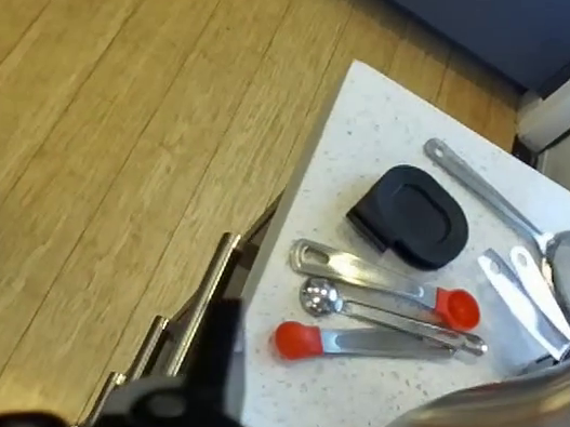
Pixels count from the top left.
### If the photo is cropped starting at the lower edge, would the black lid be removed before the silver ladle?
No

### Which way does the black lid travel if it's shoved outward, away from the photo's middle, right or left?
Right

